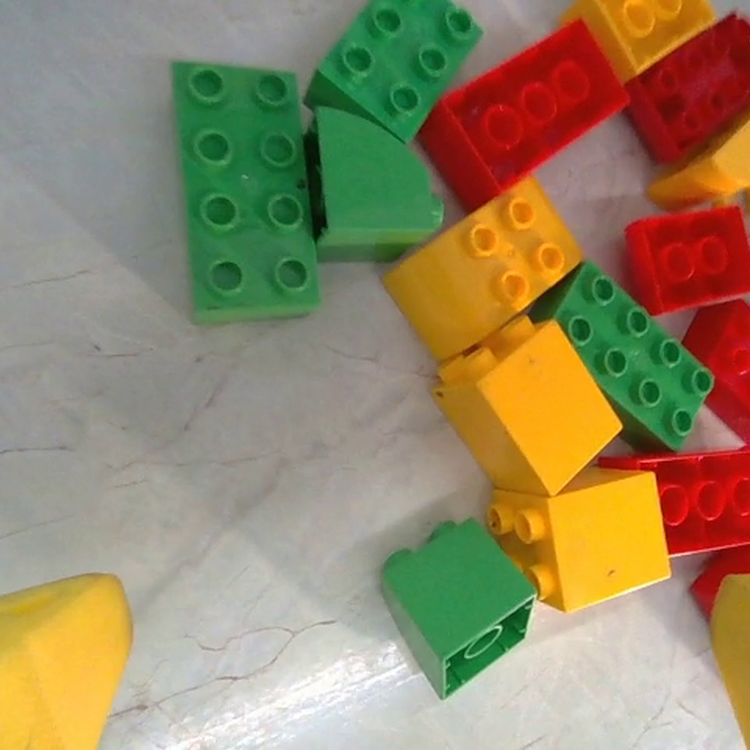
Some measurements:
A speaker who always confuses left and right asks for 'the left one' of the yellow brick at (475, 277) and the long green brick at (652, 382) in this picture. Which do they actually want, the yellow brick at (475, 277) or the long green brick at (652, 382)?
The long green brick
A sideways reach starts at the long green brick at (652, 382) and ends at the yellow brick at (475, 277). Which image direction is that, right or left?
Left
